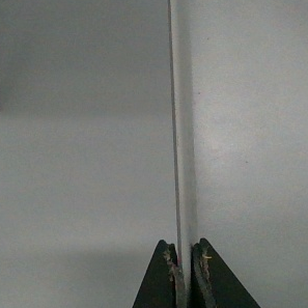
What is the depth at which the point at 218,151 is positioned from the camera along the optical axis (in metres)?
0.115

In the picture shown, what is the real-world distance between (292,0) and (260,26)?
0.015 meters

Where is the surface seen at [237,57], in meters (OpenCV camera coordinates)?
(0.024, -0.028, 0.121)

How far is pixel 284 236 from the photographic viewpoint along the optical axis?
109 millimetres

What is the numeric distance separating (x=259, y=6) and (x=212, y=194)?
59 millimetres

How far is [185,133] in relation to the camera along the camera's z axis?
0.409 ft

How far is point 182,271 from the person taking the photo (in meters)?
0.091

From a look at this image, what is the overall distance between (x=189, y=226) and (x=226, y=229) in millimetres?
12

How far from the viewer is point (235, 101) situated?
0.117 meters

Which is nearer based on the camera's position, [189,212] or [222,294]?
[222,294]

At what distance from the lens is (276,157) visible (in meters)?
0.115

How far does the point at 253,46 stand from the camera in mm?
124

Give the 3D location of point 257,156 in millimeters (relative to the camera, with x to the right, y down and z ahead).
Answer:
(28, 0, 114)

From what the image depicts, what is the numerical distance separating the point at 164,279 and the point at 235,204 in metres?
0.039

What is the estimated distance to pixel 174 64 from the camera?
13.0cm

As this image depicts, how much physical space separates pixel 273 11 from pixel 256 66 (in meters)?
0.020

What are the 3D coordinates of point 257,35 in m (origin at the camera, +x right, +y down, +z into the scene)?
(0.031, -0.035, 0.125)

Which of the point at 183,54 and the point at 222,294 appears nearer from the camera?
the point at 222,294

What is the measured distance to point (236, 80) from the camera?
0.119m
